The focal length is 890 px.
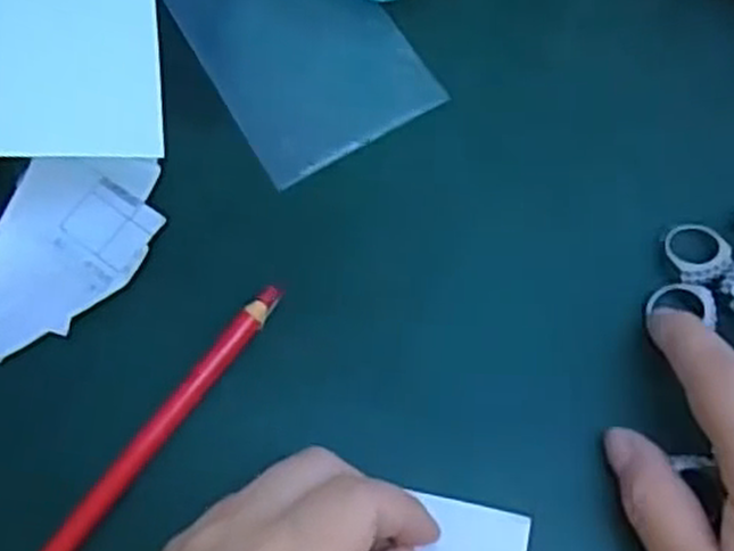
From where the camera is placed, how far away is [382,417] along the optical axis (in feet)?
1.08

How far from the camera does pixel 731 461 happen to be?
0.26 meters

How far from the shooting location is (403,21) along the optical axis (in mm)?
372

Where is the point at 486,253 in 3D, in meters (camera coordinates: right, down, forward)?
(0.047, -0.009, 0.347)

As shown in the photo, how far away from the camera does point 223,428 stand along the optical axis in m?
0.32

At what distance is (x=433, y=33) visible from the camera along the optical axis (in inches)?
14.50

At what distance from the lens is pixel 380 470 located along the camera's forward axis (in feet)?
1.06

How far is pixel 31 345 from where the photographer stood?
0.33 metres

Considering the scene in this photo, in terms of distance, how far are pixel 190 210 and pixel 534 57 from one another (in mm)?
153

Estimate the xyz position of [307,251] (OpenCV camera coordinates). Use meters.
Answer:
(-0.023, -0.009, 0.340)

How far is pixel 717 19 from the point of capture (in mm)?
376

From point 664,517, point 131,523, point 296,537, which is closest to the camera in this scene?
point 296,537

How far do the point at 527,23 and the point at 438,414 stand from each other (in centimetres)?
16.7

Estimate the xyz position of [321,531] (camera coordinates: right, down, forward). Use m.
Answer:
(-0.013, 0.071, 0.249)

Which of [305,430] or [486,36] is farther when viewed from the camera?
[486,36]

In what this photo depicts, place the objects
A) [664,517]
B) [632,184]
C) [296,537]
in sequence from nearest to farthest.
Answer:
[296,537] < [664,517] < [632,184]

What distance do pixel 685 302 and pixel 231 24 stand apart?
215mm

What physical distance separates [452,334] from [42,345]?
0.501 feet

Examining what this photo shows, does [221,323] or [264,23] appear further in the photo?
[264,23]

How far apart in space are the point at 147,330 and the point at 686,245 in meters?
0.20

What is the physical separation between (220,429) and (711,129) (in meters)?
0.22

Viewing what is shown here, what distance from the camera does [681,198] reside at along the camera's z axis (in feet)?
1.12

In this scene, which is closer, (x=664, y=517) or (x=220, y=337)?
(x=664, y=517)
